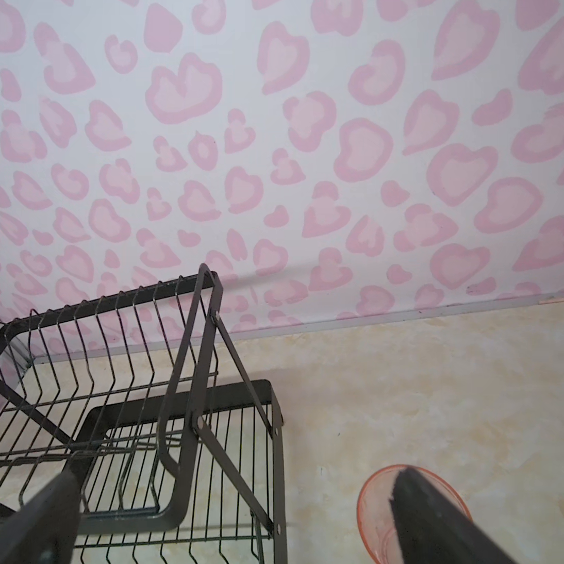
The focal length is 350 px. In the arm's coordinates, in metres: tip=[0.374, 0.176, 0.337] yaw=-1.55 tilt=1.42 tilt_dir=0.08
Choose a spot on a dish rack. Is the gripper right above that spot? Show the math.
Dish rack: pixel (164, 436)
Where the gripper would land: below the image
Error right in the image: about -0.058 m
Error up in the image: about 0.062 m
Image right, in the arm's axes = (cos(yaw), sin(yaw)) = (cos(-1.55), sin(-1.55)) = (0.021, -1.000)
Image up, in the arm's axes = (-sin(yaw), cos(yaw)) = (1.000, 0.021)
Move = error right * image right + error up * image up = -0.058 * (0.021, -1.000) + 0.062 * (1.000, 0.021) = (0.061, 0.059) m
Target = tip + move = (0.374, 0.176) + (0.061, 0.059) = (0.435, 0.235) m
Distance to move = sqrt(0.061^2 + 0.059^2) = 0.085 m
Lined up (within 0.02 m)? 0.085 >= 0.02, so no
